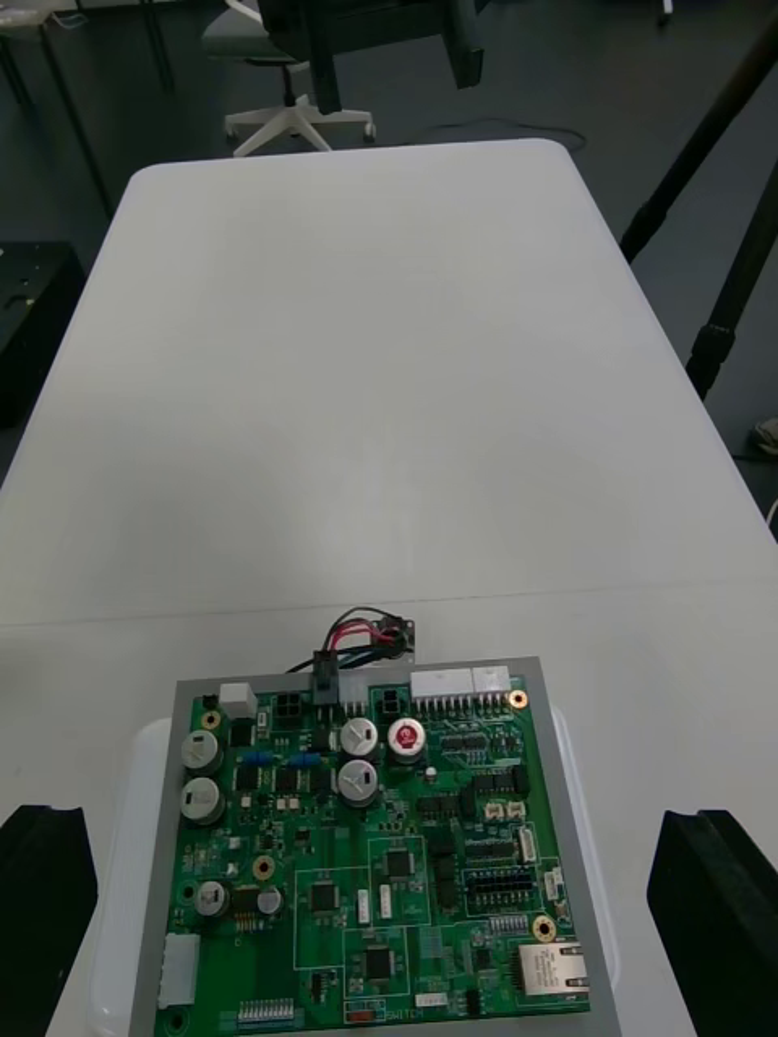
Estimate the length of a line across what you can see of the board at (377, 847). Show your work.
True span ≈ 17.3 cm
Edges: (175, 861), (555, 836)
Span in the image = √((555 - 175)² + (861 - 836)²) = 381 px
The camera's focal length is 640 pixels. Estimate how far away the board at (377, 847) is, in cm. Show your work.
Depth = focal length · true span / span in the image = 640 · 17.3 / 381 = 29.1 cm
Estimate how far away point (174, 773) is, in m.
0.308
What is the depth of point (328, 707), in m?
0.323
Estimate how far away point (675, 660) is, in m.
0.489
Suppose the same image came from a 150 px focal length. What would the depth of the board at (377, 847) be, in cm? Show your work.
Depth = focal length · true span / span in the image = 150 · 17.3 / 381 = 6.8 cm
